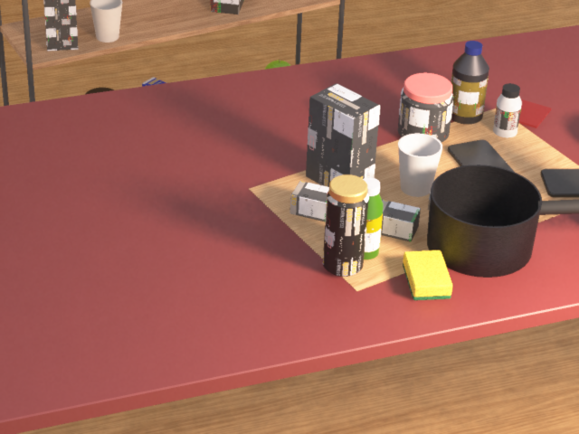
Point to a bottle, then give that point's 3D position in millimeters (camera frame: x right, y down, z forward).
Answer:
(469, 84), at (313, -230, 2510)

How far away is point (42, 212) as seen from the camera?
229.6 centimetres

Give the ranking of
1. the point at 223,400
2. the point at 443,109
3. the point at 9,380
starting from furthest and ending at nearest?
the point at 223,400 > the point at 443,109 > the point at 9,380

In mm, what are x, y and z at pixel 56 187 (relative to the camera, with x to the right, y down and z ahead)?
(-379, -48, 2353)

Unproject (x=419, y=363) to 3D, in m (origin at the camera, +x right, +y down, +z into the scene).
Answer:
(0.298, 0.336, 3.321)

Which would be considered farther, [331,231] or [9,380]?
[331,231]

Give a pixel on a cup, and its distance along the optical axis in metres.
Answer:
(418, 163), 2.318 metres

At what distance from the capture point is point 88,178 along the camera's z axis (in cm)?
237.7

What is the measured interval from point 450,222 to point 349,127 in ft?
0.775

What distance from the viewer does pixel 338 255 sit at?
2156mm

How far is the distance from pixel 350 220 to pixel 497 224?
30.5 cm

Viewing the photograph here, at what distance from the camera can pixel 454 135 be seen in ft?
8.289

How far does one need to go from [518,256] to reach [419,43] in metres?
2.454

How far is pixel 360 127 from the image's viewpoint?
2285 mm

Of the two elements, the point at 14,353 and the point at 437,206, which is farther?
the point at 437,206

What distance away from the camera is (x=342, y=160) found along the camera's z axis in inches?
91.36

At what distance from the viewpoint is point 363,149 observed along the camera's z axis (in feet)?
7.608

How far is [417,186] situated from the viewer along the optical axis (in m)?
2.352

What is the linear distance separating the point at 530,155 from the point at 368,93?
333 mm
